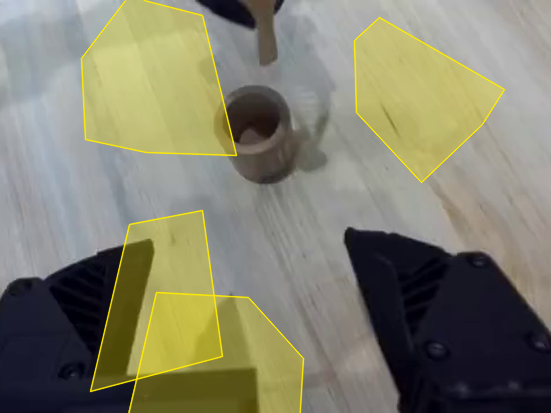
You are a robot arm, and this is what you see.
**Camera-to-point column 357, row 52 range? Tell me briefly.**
38 cm.

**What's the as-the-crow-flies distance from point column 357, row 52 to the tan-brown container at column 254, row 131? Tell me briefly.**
Approximately 12 cm.

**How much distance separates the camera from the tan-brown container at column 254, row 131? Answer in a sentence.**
It's roughly 36 cm from the lens.

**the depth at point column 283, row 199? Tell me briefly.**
Somewhere near 35 cm.

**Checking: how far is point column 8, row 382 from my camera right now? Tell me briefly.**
Depth: 10 cm.

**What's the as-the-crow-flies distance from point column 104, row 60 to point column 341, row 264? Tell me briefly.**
Straight line: 31 cm.

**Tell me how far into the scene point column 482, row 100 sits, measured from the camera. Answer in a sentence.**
The camera is 36 cm from point column 482, row 100.

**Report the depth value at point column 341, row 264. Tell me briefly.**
Close to 33 cm.

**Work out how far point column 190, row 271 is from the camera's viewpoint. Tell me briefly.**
35 cm or so.

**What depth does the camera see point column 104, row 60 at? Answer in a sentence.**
It's 41 cm away.

